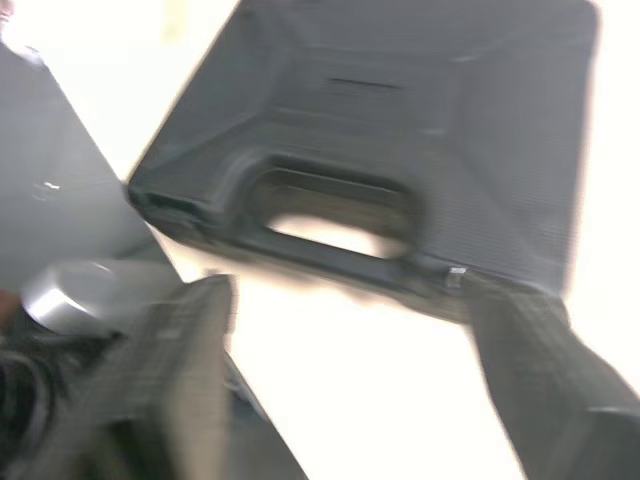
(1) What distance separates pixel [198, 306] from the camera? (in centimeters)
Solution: about 7.6cm
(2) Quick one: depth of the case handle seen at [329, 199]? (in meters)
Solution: about 0.220m
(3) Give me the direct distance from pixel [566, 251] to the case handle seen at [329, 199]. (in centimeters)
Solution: about 11.7cm
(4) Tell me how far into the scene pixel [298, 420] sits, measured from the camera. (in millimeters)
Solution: about 214mm
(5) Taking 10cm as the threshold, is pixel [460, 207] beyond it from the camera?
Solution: yes
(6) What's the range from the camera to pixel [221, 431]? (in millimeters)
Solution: about 81mm
